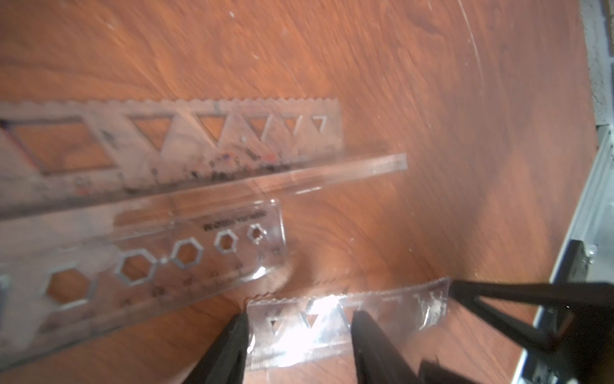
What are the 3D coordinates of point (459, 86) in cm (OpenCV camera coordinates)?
(11.2, -7.3, 15.4)

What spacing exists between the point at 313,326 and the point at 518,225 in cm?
23.7

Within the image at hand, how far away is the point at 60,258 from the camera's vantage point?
0.069 m

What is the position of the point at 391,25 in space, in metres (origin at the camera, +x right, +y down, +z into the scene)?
(0.051, -0.090, 0.122)

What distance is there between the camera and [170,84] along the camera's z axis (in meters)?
0.078

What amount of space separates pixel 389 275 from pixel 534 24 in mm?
258

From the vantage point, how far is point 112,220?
73 millimetres

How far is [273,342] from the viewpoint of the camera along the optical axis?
0.104 m

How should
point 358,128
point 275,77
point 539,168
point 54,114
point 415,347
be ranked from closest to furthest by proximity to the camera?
point 54,114 → point 275,77 → point 358,128 → point 415,347 → point 539,168

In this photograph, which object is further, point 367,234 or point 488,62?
point 488,62

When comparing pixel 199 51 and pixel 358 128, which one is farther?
pixel 358 128

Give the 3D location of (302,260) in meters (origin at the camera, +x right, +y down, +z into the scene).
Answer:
(-0.001, 0.030, 0.107)

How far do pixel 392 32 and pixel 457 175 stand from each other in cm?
10.6

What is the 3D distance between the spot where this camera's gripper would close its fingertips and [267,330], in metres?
0.021

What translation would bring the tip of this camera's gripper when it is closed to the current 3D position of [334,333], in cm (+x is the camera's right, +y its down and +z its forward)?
(1.8, 2.2, 2.5)

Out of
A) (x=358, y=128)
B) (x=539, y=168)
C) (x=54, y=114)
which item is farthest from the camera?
(x=539, y=168)

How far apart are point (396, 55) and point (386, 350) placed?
13.8cm

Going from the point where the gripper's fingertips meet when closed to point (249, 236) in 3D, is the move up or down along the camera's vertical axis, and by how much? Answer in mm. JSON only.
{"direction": "up", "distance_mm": 33}

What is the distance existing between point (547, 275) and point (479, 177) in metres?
0.204

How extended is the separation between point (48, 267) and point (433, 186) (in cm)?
19.2

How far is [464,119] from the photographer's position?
160mm

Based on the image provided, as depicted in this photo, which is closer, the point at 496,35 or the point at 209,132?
the point at 209,132

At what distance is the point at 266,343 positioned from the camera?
0.335 feet

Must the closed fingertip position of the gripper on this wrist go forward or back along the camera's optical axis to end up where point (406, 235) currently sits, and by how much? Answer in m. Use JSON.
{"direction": "forward", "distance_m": 0.046}

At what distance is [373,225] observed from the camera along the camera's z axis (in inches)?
5.01

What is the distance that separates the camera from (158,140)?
0.254ft

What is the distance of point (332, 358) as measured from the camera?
12.1 centimetres
